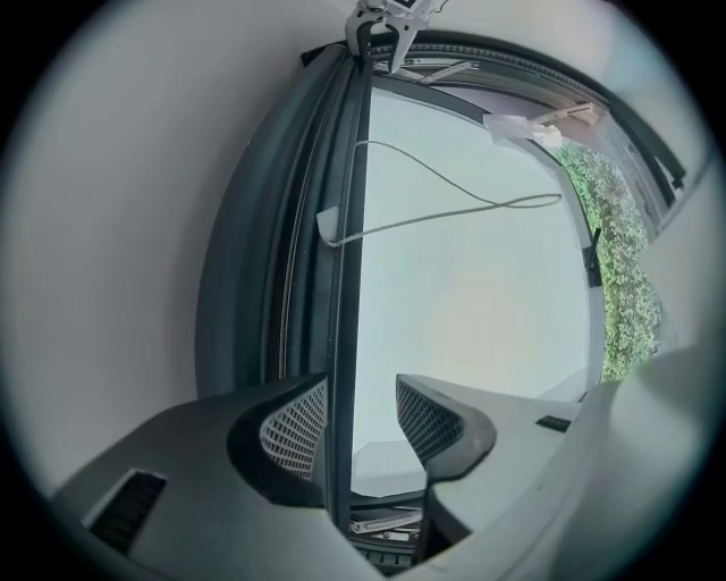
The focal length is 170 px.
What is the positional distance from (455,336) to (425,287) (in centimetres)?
8.3

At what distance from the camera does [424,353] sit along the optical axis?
0.21 metres

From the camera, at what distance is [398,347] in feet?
0.70

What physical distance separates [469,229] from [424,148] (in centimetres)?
19.3

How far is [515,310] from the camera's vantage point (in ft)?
0.79

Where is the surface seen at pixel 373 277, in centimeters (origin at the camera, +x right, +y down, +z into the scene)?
(1.4, -1.7, 22.3)

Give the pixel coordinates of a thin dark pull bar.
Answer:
(342, 285)

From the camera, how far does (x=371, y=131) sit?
10.68 inches

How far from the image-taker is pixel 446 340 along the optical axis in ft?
0.72

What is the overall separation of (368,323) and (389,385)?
8.5cm

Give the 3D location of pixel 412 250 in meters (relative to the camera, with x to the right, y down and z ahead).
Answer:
(0.070, -0.057, 0.235)

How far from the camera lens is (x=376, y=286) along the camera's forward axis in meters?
0.22

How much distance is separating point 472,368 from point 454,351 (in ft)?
0.15

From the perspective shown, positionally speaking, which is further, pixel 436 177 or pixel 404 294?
pixel 436 177

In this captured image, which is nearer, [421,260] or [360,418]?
[360,418]

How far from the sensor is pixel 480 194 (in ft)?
0.89

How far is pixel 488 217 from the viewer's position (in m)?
0.26
